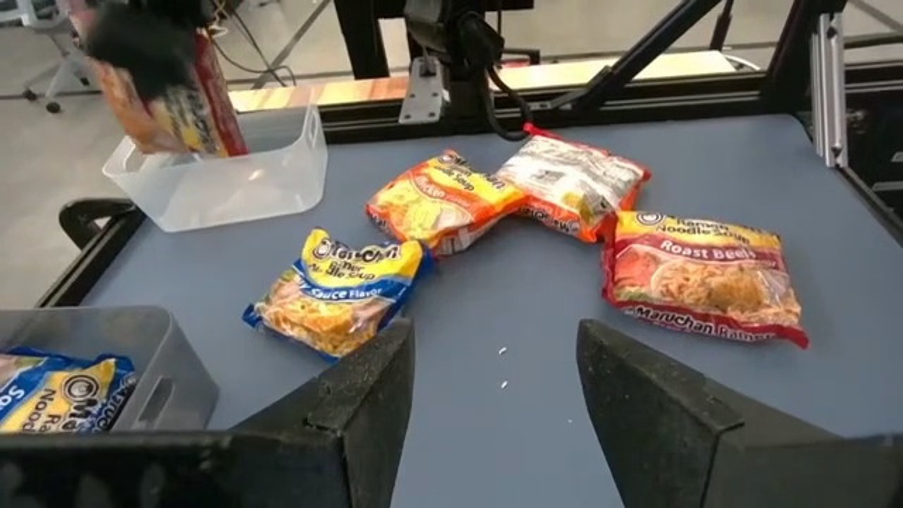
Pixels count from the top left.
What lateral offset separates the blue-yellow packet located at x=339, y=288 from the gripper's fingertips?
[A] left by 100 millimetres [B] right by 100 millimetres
A
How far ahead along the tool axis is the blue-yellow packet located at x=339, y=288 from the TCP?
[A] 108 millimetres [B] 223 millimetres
B
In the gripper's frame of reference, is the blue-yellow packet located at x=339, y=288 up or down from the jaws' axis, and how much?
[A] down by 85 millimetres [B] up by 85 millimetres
A
